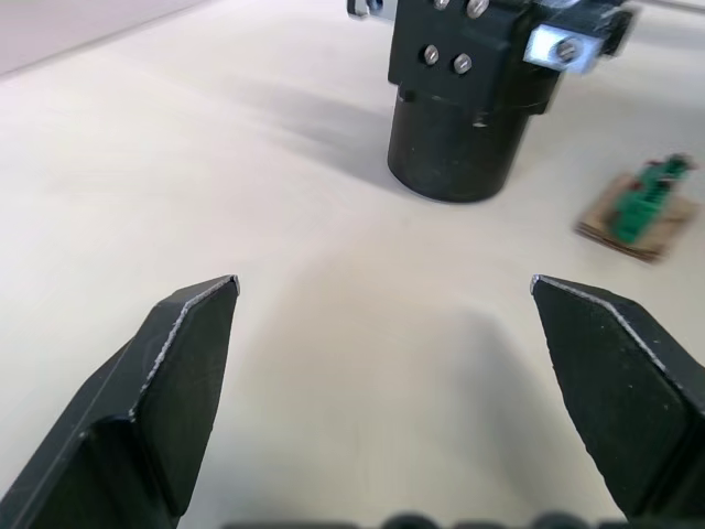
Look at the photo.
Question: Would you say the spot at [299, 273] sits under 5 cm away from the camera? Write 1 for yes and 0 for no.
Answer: 0

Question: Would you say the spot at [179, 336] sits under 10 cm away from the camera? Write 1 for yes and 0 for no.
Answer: 1

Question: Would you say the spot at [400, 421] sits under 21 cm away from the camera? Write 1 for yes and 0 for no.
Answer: 1

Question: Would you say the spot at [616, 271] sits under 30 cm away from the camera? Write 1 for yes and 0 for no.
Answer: 1

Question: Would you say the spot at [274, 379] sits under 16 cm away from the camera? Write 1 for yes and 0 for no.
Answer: 1

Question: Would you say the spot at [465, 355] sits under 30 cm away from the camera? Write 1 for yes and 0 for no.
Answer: 1

